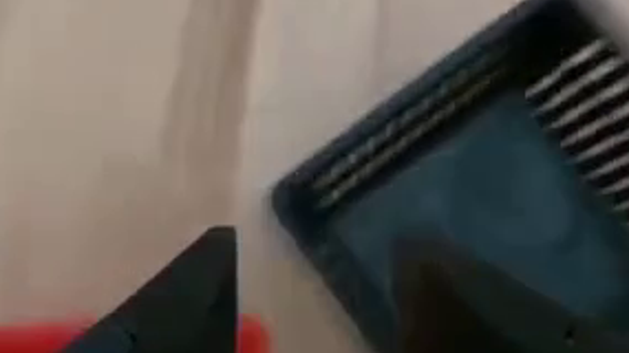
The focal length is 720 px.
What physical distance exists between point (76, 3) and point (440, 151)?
0.142 meters

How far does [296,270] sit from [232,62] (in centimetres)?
7.7

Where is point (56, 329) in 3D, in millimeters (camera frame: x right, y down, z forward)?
(-87, 51, 235)

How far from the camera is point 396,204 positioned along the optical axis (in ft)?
0.821

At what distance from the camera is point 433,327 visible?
0.091 meters

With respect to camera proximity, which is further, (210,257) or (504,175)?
(504,175)

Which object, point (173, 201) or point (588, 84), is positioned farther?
point (173, 201)

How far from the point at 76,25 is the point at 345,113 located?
0.103m

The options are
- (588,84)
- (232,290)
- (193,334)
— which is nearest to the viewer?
(193,334)

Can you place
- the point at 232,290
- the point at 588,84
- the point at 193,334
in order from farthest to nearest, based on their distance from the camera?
the point at 588,84 → the point at 232,290 → the point at 193,334

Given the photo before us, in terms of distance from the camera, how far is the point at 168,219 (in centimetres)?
24.5

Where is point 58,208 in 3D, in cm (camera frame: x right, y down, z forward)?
(-9.0, 1.1, 24.3)

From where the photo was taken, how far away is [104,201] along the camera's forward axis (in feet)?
0.803

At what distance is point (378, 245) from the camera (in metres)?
0.248

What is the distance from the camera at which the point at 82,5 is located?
0.253m

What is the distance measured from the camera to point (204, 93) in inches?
9.92

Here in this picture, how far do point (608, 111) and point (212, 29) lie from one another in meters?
0.133

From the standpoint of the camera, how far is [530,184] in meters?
0.253

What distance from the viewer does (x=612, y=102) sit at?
21.9cm

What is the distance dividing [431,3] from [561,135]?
65 mm

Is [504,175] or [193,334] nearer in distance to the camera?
[193,334]

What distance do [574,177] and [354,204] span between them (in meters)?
0.076

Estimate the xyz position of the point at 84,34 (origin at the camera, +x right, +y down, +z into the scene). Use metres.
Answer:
(-0.084, -0.052, 0.252)
